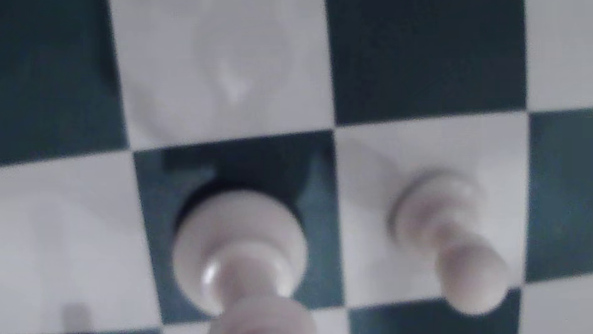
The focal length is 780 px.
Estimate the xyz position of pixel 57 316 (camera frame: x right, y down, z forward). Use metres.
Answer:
(-0.049, 0.031, 0.152)

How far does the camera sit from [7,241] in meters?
0.15

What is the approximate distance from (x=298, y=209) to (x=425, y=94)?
1.28 inches

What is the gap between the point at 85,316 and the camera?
0.15 meters

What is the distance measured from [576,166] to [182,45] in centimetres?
8.0

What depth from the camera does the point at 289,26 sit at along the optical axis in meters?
0.14

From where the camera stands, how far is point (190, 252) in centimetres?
13.9

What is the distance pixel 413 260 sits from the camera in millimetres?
152

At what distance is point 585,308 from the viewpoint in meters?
0.16

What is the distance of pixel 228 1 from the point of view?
133 millimetres

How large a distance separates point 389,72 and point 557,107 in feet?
0.11

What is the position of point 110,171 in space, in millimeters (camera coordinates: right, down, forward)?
(-35, 1, 142)

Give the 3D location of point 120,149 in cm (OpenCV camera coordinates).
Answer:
(-3.2, -0.4, 14.1)

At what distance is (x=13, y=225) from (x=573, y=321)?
0.397 feet

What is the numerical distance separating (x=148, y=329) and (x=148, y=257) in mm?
17

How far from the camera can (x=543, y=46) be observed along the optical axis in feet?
0.46

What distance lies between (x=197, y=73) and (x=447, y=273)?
0.183ft

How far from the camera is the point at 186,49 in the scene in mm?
136
